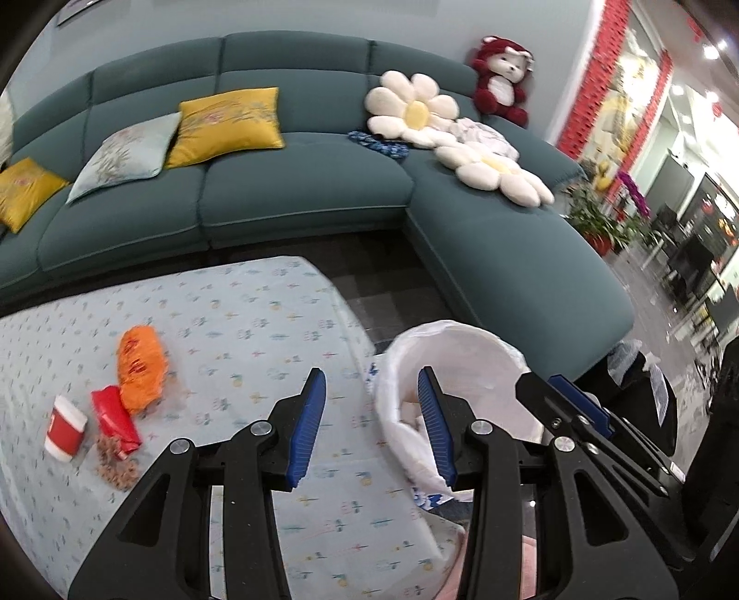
Q1. If I'm looking through this camera, how far away is point <330, 141>? [metres]
A1. 0.975 meters

Q2. Distance from point <328, 88> to point <451, 473>? [metres]
A2. 1.421 meters

Q3. Point <451, 473> is how far from the camera? [metres]
A3. 0.067 meters

Q4. Roughly how far is point <517, 126> from point <490, 125> in the actual scene? [metres]
A4. 0.172 meters

